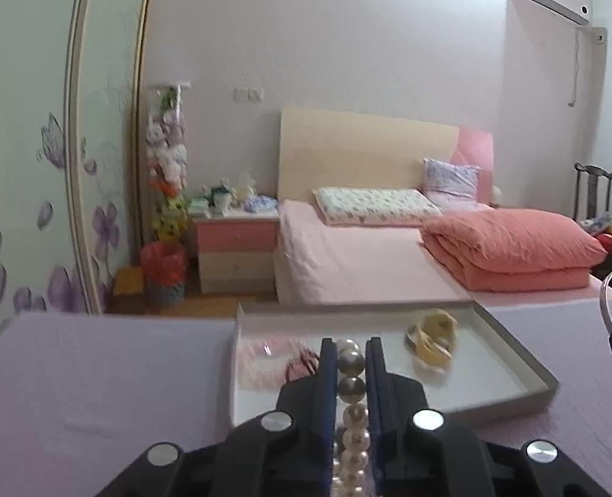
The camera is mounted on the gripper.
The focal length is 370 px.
From the viewpoint of this photo, point (375, 387) is 0.093 m away.
The segment joining point (430, 336) and point (375, 387) has a length of 0.371 m.
The z-distance from the camera to point (475, 447) is 0.063 m.
The estimated depth of point (85, 361) from the camera is 0.366 m.
